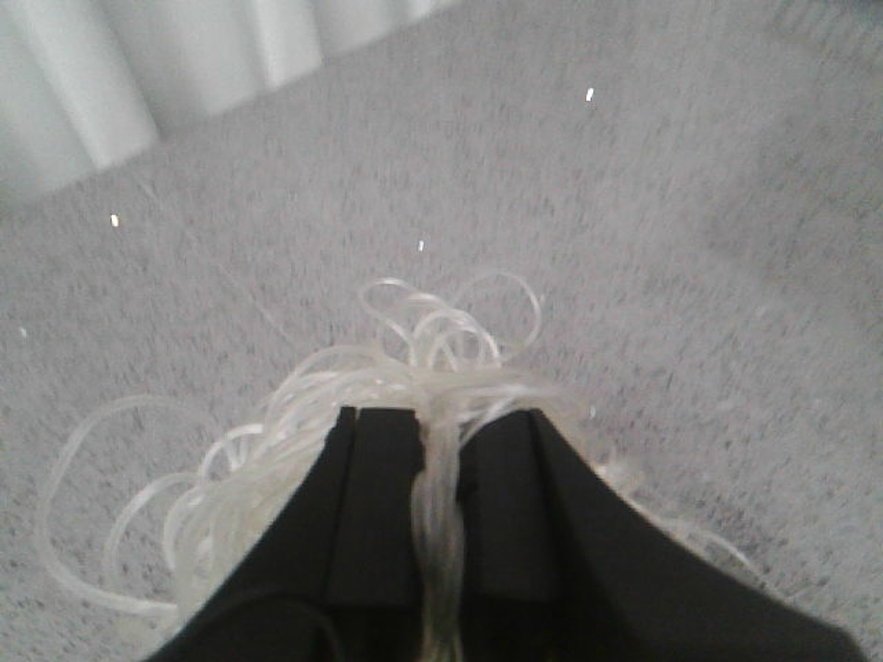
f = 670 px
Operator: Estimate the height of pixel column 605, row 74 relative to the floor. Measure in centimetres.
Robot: 0.0 centimetres
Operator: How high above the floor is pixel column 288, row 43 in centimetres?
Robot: 2.3 centimetres
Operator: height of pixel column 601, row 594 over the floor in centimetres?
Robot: 19.4 centimetres
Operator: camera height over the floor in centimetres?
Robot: 26.7 centimetres
